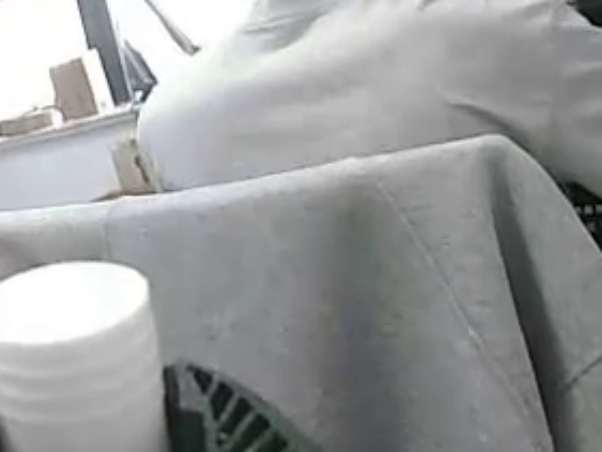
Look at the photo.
**I need to know which is nearer the camera, the point at (357, 246) or the point at (592, 93).
[A] the point at (357, 246)
[B] the point at (592, 93)**
A

**What's the z-distance of the point at (340, 218) from the camera?
[A] 535 mm
[B] 956 mm**
A

**Please verify whether the lens is less than 700 mm from the point at (431, 201).
[A] No
[B] Yes**
B

**Depth to the point at (390, 373), please.
[A] 2395 mm
[B] 1135 mm
[C] 538 mm
[D] 5053 mm**
C

**What's the distance to the point at (463, 199) from the camera position?
[A] 354 mm
[B] 245 mm
[C] 510 mm**
C

**Is the camera more than 900 mm away from the point at (390, 442)?
[A] Yes
[B] No**
B

